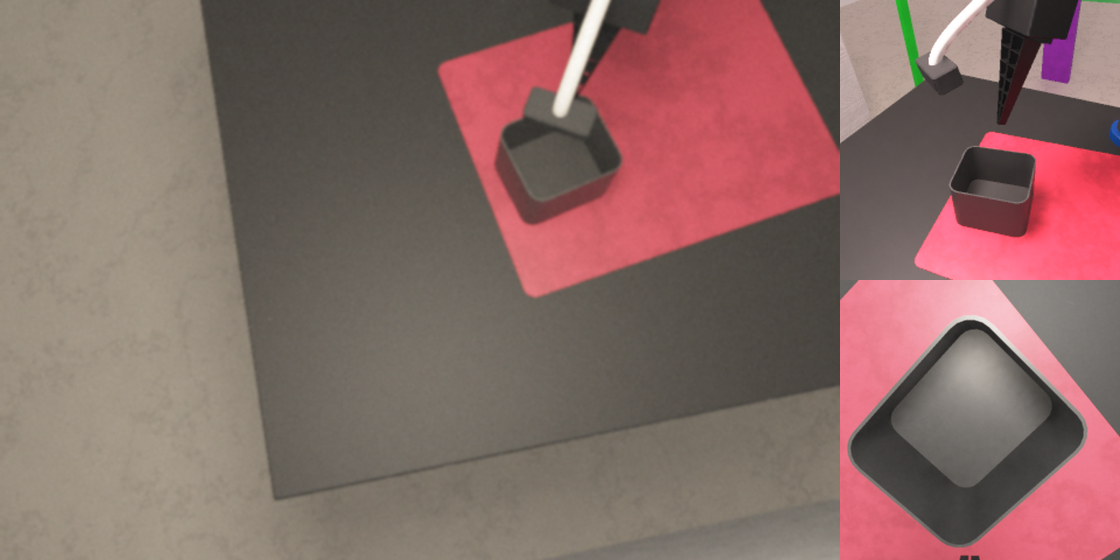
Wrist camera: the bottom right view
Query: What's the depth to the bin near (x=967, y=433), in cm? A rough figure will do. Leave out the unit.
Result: 26
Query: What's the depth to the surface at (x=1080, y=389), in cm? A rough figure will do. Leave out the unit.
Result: 25
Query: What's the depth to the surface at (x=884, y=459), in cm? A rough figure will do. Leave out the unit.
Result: 21
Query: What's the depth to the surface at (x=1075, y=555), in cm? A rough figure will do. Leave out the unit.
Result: 29
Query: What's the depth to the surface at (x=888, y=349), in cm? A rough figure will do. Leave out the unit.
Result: 25
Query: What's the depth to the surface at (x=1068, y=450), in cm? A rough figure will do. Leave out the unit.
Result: 18
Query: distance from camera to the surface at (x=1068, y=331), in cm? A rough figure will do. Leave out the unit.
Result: 24
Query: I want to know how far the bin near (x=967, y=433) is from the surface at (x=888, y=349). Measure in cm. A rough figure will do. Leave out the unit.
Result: 10
